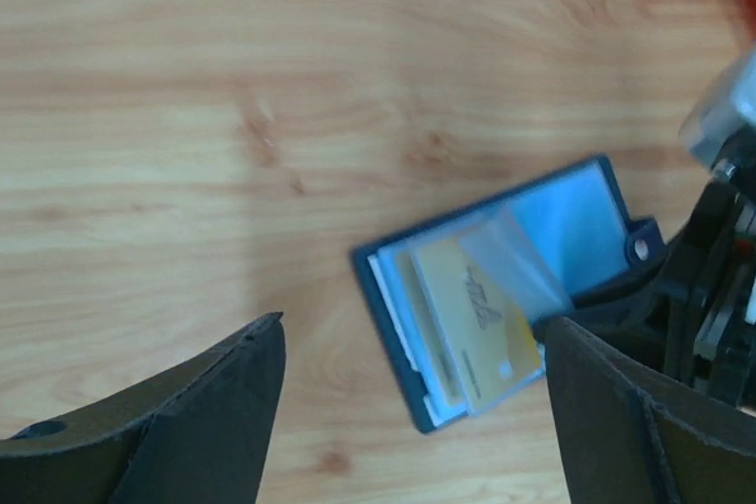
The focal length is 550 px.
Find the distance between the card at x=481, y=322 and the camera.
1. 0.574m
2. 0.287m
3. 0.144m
2
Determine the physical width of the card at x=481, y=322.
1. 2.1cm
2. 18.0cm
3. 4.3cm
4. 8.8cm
3
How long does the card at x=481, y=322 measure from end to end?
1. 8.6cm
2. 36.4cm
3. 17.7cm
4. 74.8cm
1
